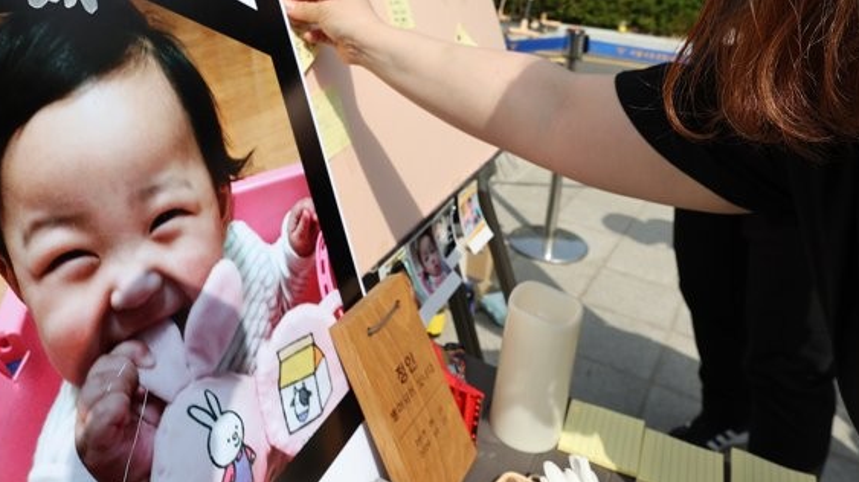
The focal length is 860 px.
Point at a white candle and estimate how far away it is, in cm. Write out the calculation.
Position in the image: (536, 366)
Edges: (524, 452), (546, 284)
Apparent size = √((546 − 524)² + (452 − 284)²) = 169 px
Actual size ≈ 14.4 cm
Distance from the camera = focal length × actual size ÷ apparent size = 860 × 14.4 ÷ 169 = 73.3 cm
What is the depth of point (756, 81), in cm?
50.7
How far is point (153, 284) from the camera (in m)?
0.484
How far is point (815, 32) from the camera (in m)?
0.486
